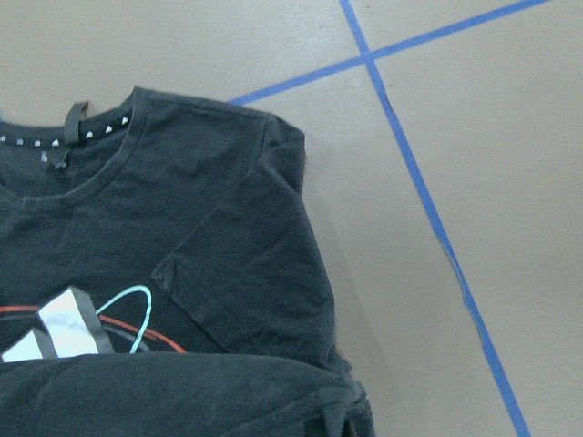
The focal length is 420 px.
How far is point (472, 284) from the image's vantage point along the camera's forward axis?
1.228 ft

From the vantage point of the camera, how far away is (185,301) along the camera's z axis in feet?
1.21

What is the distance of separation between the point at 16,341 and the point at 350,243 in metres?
0.32

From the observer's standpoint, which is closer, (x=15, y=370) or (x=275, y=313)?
(x=15, y=370)

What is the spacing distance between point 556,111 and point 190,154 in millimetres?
357

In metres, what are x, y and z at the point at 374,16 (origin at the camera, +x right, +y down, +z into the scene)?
(0.087, -0.213, 0.447)

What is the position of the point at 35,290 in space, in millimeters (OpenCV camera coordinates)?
(-240, 69, 393)

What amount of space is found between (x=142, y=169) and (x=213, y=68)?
0.442 feet

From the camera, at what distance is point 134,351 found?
369 mm

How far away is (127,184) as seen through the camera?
1.328 ft

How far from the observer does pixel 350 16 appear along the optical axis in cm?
44.9

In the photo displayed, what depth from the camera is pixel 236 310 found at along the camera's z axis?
1.178 ft

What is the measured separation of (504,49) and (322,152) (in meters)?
0.21

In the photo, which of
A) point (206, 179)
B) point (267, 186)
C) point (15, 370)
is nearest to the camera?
point (15, 370)

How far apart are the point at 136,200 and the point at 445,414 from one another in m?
0.34

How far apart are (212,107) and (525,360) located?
0.37m

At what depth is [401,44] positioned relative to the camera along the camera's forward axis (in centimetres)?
43.6

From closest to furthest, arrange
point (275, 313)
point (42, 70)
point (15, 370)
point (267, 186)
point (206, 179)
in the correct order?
point (15, 370), point (275, 313), point (267, 186), point (206, 179), point (42, 70)

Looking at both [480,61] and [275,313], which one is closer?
[275,313]

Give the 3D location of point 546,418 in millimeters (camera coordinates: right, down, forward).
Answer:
(208, 166, 344)

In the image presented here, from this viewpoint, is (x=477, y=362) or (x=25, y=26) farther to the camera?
(x=25, y=26)

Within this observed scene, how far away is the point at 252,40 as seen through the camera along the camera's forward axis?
0.45 metres

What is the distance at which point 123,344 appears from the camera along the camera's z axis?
37.2 centimetres
